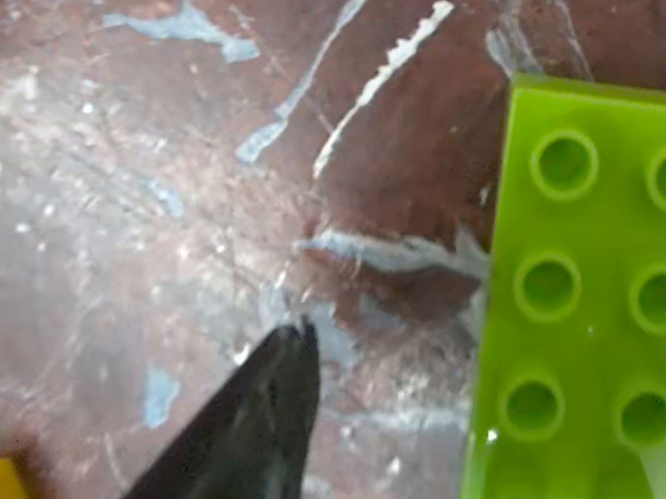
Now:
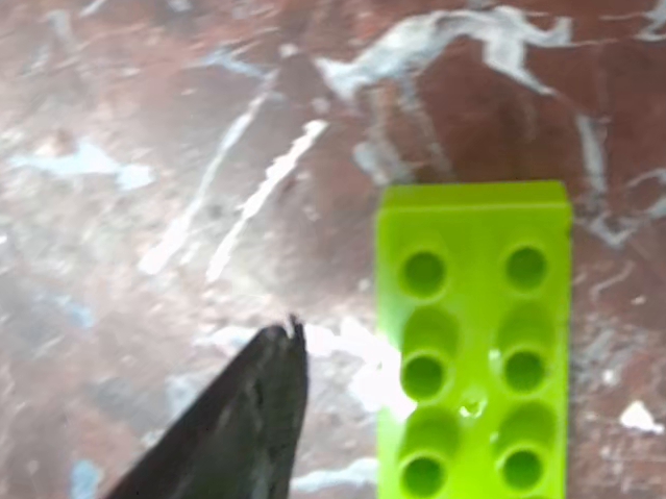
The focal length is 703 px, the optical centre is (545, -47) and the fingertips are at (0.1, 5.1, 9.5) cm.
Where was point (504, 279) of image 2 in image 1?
[655, 186]
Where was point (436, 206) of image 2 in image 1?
[573, 97]
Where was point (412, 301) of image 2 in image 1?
[547, 194]
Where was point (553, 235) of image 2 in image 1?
out of view
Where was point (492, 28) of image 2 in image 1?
out of view
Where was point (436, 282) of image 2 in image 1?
[577, 175]
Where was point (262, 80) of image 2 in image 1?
out of view
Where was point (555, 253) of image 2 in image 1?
out of view
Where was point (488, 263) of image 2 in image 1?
[637, 164]
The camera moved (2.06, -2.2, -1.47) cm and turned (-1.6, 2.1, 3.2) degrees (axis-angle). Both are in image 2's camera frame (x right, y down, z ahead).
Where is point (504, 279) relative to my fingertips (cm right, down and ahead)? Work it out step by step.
In image 1: (655, 186)
Lens distortion: small
With the camera's turn undone = (655, 186) rotated by (1.6, -2.1, -3.2) degrees = (640, 158)
Disparity in x = 640 - 504 = 136 px
Pixels from centre = 640 - 545 = 95 px
Depth = (focal length × move right - pixels from centre × move ahead) / disparity = (703 × 2.06 - 95 × (-1.47)) / 136 = (1448.18 - (-139.65)) / 136 = 1587.83 / 136 = 11.7 cm
Right of the camera ≈ -0.7 cm
Down from the camera ≈ 5.1 cm
Offset = (right, down, depth) - fingertips = (-0.7, 5.1, 11.7) - (0.1, 5.1, 9.5) = (-0.8, 0.0, 2.2) cm
Between the fingers? no
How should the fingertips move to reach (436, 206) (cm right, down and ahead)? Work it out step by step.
In image 1: (573, 97)
Lens distortion: small
With the camera's turn undone = (573, 97) rotated by (1.6, -2.1, -3.2) degrees = (555, 75)
Disparity in y = 75 - 206 = -131 px
Pixels from centre = 75 - (-47) = 122 px
Depth = (focal length × move down - pixels from centre × move ahead) / disparity = (703 × (-2.2) - 122 × (-1.47)) / (-131) = (-1546.6 - (-179.34)) / (-131) = -1367.26 / (-131) = 10.4 cm
Right of the camera ≈ -1.6 cm
Down from the camera ≈ 3.5 cm
Offset = (right, down, depth) - fingertips = (-1.6, 3.5, 10.4) - (0.1, 5.1, 9.5) = (-1.7, -1.6, 0.9) cm
Between the fingers? no
